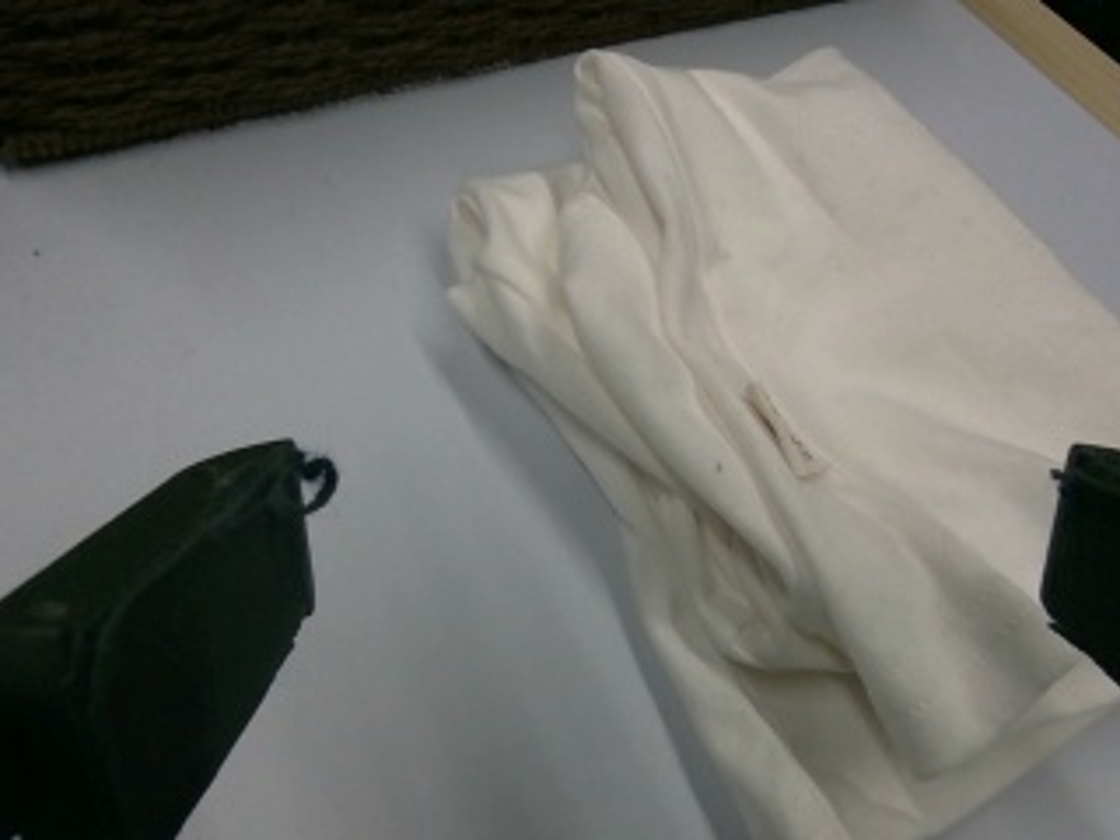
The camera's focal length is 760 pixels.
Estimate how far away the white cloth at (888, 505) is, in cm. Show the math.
Physical size ≈ 18.9 cm
Edge pixels: (577, 85), (1062, 740)
Size in the image = √((1062 - 577)² + (740 - 85)²) = 815 px
Distance = focal length · physical size / size in the image = 760 · 18.9 / 815 = 17.6 cm
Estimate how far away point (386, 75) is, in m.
0.240
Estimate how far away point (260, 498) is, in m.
0.071
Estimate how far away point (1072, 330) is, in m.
0.182
